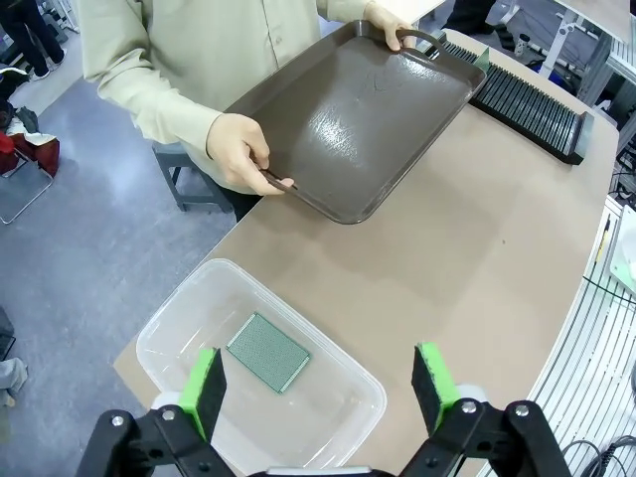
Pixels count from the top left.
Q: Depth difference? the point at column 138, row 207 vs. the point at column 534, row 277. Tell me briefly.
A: by 112.3 centimetres
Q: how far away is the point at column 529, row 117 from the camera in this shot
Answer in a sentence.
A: The camera is 69.2 centimetres from the point at column 529, row 117.
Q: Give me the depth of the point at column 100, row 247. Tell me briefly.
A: Roughly 160.6 centimetres.
